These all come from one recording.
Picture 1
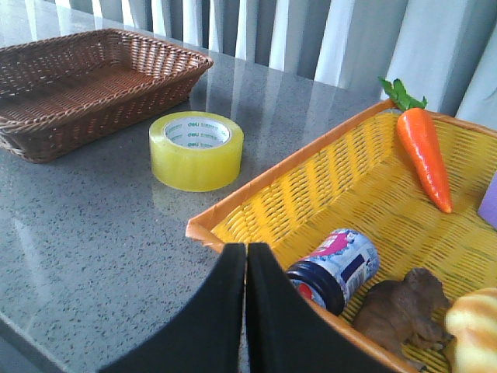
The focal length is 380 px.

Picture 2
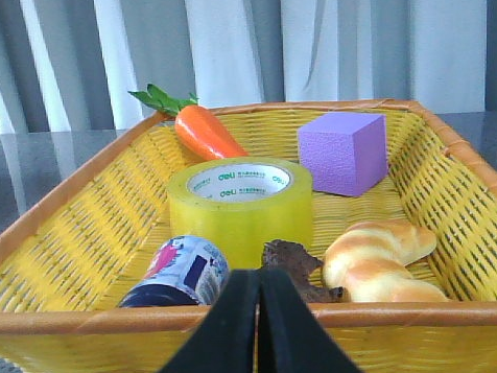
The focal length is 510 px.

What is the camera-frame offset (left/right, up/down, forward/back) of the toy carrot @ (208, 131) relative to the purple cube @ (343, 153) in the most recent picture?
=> left by 12.5 cm, then up by 2.6 cm, then forward by 6.0 cm
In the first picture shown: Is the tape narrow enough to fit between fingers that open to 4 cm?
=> no
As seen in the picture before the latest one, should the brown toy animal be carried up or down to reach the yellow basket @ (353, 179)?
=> up
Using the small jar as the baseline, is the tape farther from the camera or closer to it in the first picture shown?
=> farther
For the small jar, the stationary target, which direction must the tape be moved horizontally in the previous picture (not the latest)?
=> right
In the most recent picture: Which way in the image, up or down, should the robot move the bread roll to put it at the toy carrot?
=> up
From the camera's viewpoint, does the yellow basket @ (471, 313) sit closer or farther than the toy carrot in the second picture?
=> closer
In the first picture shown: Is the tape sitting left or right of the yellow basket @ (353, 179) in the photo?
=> left
